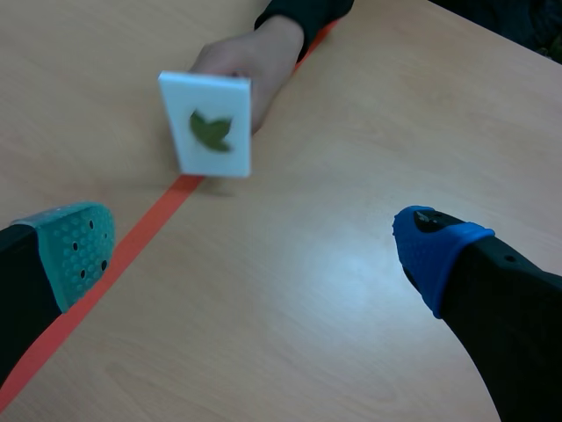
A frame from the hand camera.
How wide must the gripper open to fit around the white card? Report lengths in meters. 0.063 m.
